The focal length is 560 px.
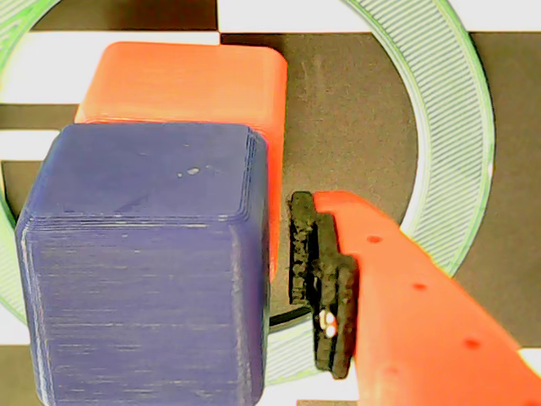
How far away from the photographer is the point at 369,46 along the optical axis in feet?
0.55

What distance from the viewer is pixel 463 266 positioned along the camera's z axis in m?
0.20

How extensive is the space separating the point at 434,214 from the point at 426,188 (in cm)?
1.0

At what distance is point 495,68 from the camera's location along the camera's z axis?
17.0cm

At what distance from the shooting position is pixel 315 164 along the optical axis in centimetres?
18.2

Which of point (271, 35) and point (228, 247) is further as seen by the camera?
point (271, 35)

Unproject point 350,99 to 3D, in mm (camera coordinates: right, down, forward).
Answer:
(19, -30, 174)

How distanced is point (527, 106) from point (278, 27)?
3.27 inches

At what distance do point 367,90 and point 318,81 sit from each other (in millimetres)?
16

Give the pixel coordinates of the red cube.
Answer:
(190, 84)

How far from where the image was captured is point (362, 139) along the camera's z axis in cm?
17.9

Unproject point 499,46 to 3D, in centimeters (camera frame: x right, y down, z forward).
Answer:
(6.4, -4.6, 16.7)

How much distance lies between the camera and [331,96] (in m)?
0.17

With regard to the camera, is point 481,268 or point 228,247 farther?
point 481,268

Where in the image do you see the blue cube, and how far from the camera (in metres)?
(144, 262), 0.103 metres

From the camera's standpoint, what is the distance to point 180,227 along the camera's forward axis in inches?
4.00

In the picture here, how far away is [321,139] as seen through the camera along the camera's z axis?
0.18 metres

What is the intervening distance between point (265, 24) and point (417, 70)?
4.9 cm
